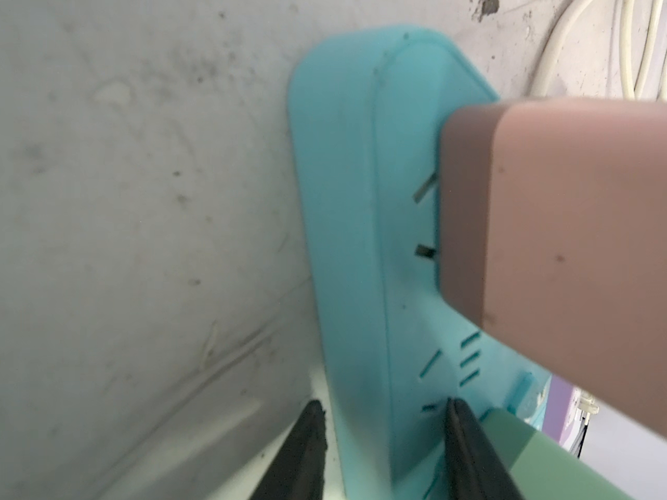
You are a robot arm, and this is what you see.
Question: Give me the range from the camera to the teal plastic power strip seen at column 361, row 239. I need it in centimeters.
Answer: 6.9 cm.

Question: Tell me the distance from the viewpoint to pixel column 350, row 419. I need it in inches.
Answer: Somewhere near 4.0 in.

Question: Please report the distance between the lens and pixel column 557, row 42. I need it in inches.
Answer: I'd say 6.0 in.

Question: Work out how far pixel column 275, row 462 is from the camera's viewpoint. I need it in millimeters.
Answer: Depth: 78 mm.

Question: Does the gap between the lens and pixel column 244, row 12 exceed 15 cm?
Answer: no

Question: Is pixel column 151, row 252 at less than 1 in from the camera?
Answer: no

